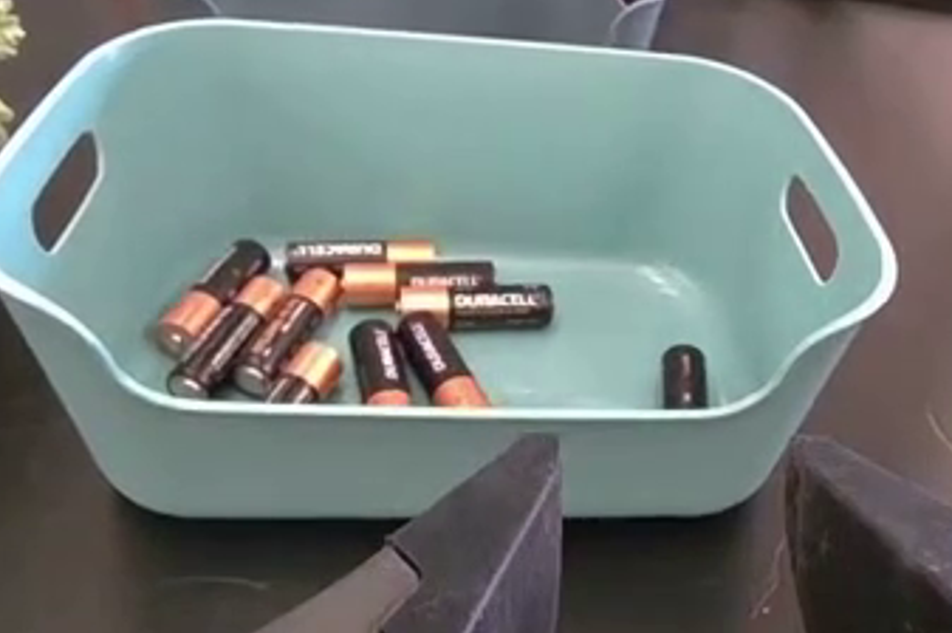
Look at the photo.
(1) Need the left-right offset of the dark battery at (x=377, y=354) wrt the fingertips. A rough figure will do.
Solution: My estimate is 8 centimeters left.
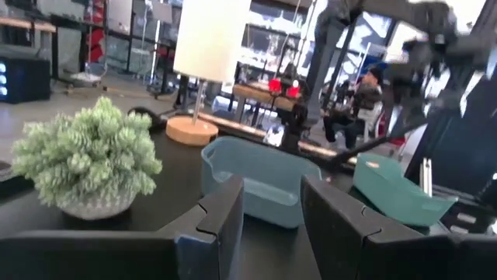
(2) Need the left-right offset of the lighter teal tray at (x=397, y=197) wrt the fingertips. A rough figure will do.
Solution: My estimate is 25 centimeters right.
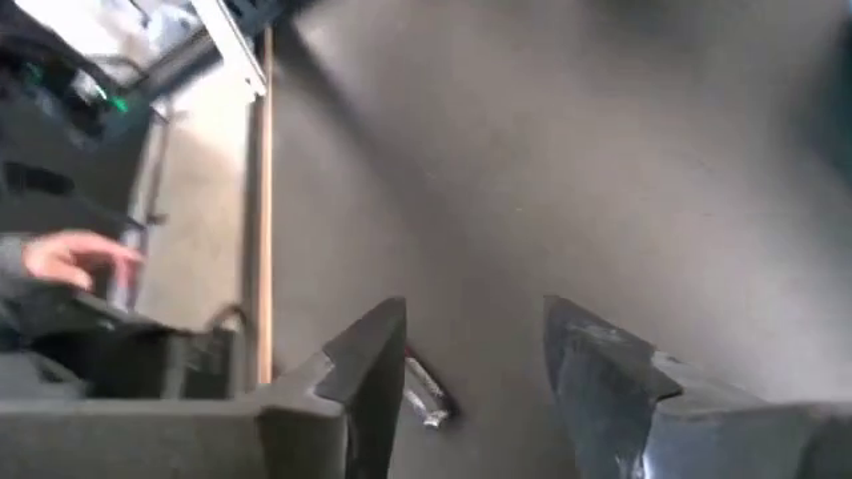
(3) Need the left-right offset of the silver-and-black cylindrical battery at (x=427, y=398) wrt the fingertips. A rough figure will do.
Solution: My estimate is 1 centimeter left.
